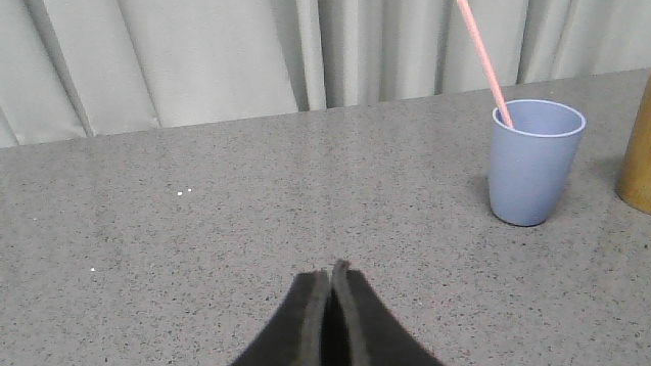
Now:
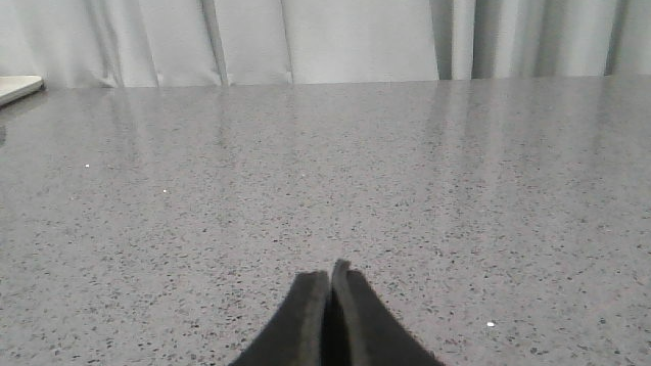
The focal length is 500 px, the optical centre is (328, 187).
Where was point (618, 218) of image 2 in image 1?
[428, 284]
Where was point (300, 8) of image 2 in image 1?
[157, 57]
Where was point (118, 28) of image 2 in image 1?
out of view
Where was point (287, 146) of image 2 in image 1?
[166, 228]
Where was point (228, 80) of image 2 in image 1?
[93, 132]
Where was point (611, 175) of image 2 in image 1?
[427, 233]
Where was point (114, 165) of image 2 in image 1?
[1, 279]
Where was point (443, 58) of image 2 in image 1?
[299, 89]
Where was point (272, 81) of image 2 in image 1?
[139, 127]
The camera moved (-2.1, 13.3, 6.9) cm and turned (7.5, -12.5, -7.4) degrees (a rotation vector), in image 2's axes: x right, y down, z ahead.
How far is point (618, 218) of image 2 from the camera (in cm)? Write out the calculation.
In image 1: (428, 284)
Lens distortion: small
Corrected for the turn = (428, 284) rotated by (-7.5, 12.5, 7.4) degrees = (535, 385)
Shift in y = 385 - 218 = 167 px
Pixels from centre = 385 - 187 = 198 px
Depth = (focal length × move down - pixels from centre × move ahead) / shift = (500 × 13.3 - 198 × 6.9) / 167 = (6650 - 1366.2) / 167 = 5283.8 / 167 = 31.6 cm
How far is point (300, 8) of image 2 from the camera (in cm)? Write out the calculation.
In image 1: (157, 57)
Lens distortion: small
Corrected for the turn = (157, 57) rotated by (-7.5, 12.5, 7.4) degrees = (287, 117)
Shift in y = 117 - 8 = 109 px
Pixels from centre = 117 - 187 = -70 px
Depth = (focal length × move down - pixels from centre × move ahead) / shift = (500 × 13.3 - (-70) × 6.9) / 109 = (6650 - (-483)) / 109 = 7133 / 109 = 65.4 cm
